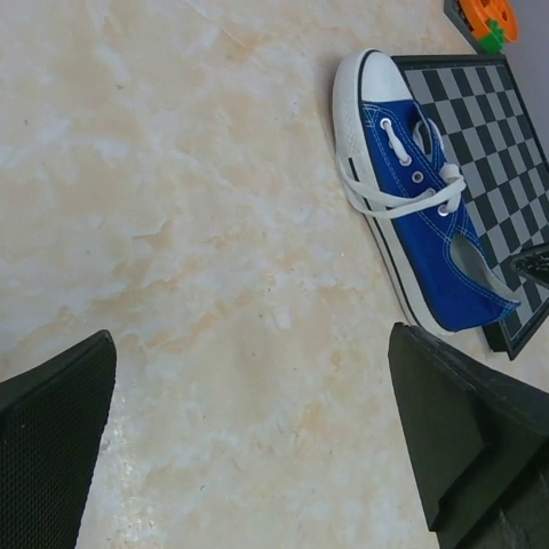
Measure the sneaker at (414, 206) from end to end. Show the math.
Actual size: about 24.2 cm
Edges: (343, 61), (474, 326)
Size in pixels = sqrt((474 - 343)^2 + (326 - 61)^2) = 296 px
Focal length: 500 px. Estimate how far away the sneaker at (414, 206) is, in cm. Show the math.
Distance from the camera = focal length * actual size / size in pixels = 500 * 24.2 / 296 = 40.9 cm
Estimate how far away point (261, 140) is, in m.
0.358
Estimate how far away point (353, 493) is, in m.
0.334
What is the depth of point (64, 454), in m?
0.105
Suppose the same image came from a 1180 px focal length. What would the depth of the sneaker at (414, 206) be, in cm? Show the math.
Distance from the camera = focal length * actual size / size in pixels = 1180 * 24.2 / 296 = 96.5 cm
